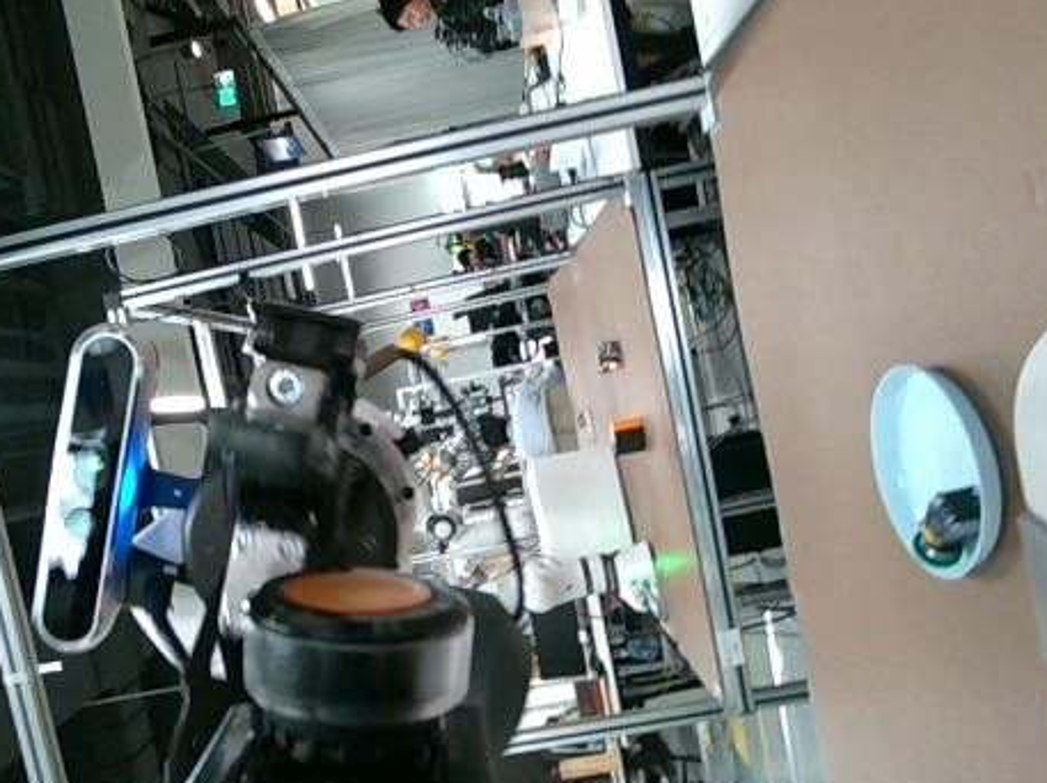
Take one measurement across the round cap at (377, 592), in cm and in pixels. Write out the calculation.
Physical span ≈ 2.5 cm
Edges: (282, 592), (431, 592)
Span in pixels = 431 - 282 = 149 px
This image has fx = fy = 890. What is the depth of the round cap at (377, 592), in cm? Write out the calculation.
Distance from the camera = focal length * physical span / span in pixels = 890 * 2.5 / 149 = 14.9 cm
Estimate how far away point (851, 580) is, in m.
1.031
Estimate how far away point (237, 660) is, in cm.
28.3
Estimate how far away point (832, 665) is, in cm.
115.8
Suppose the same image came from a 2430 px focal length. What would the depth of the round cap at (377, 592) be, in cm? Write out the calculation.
Distance from the camera = focal length * physical span / span in pixels = 2430 * 2.5 / 149 = 40.8 cm
